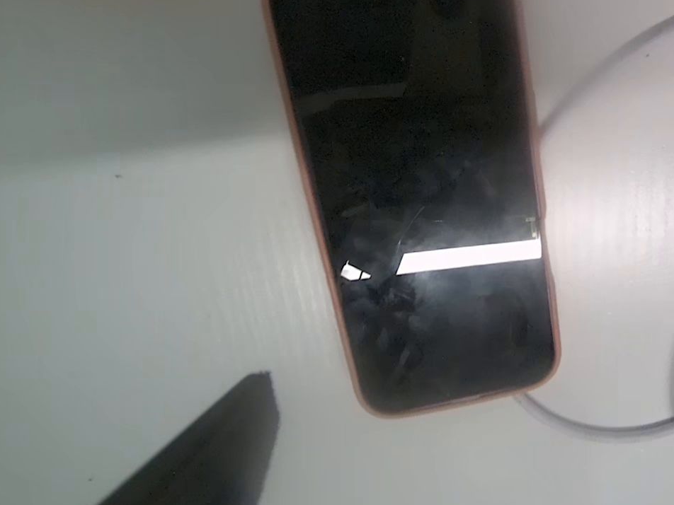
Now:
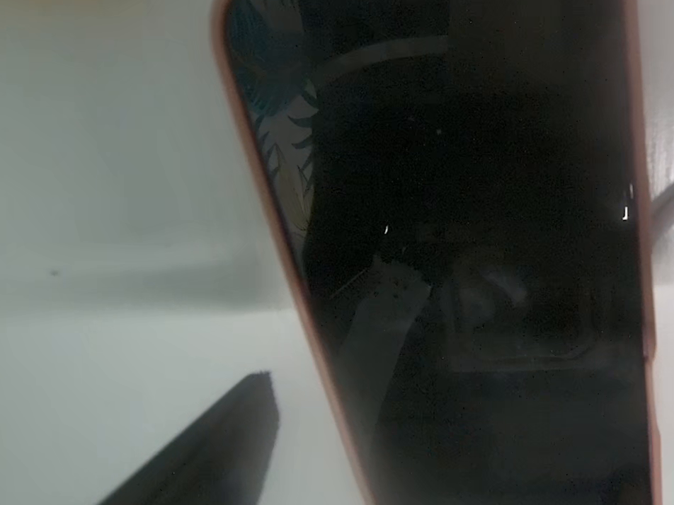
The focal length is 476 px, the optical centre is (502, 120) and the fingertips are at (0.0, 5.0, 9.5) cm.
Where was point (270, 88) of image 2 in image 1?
[300, 51]
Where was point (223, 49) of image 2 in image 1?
[271, 7]
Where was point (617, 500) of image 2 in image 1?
[528, 337]
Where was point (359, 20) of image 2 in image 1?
[355, 0]
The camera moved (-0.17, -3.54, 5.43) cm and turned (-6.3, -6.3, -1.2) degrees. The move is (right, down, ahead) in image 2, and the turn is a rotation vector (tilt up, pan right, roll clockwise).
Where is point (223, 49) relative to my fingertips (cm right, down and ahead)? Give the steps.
Match in image 1: (271, 7)
Lens distortion: small
Without the rotation = (271, 7) rotated by (6.3, 6.3, 1.2) degrees = (329, -48)
Shift in x = 329 - 223 = 106 px
Pixels from centre = 329 - 502 = -173 px
Depth = (focal length * move right - pixels from centre * move ahead) / shift = (476 * (-0.17) - (-173) * 5.43) / 106 = (-80.92 - (-939.39)) / 106 = 858.47 / 106 = 8.1 cm
Right of the camera = (x - centre x) * depth / focal length = (223 - 502) * 8.1 / 476 = -4.7 cm
Down from the camera = (y - centre y) * depth / focal length = (49 - 120) * 8.1 / 476 = -1.2 cm
Offset = (right, down, depth) - fingertips = (-4.7, -1.2, 8.1) - (0.0, 5.0, 9.5) = (-4.7, -6.2, -1.4) cm
Between the fingers? no
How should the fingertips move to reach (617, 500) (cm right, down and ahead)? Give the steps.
Match in image 1: (528, 337)
Lens distortion: small
Without the rotation = (528, 337) rotated by (6.3, 6.3, 1.2) degrees = (575, 280)
Shift in y = 280 - 500 = -220 px
Pixels from centre = 280 - 120 = 160 px
Depth = (focal length * move down - pixels from centre * move ahead) / shift = (476 * (-3.54) - 160 * 5.43) / (-220) = (-1685.04 - 868.8) / (-220) = -2553.84 / (-220) = 11.6 cm
Right of the camera ≈ 2.8 cm
Down from the camera ≈ 8.7 cm
Offset = (right, down, depth) - fingertips = (2.8, 8.7, 11.6) - (0.0, 5.0, 9.5) = (2.8, 3.7, 2.1) cm
Between the fingers? no
